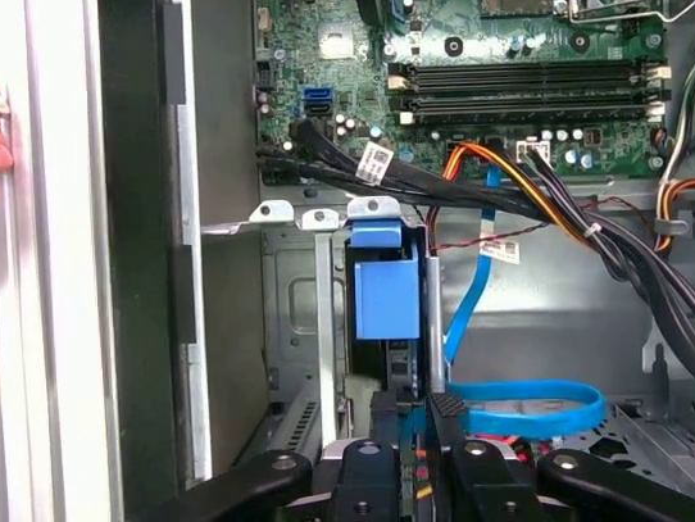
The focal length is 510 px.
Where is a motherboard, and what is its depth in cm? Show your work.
Pixel: (419, 31)
Opposite edges: (257, 41), (663, 41)
Size in pixels = 663 - 257 = 406 px
Actual size ≈ 24.4 cm
Depth = focal length · actual size / size in pixels = 510 · 24.4 / 406 = 30.7 cm
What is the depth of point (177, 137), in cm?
16.2
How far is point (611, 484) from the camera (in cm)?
10.1
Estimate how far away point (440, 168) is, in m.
0.309
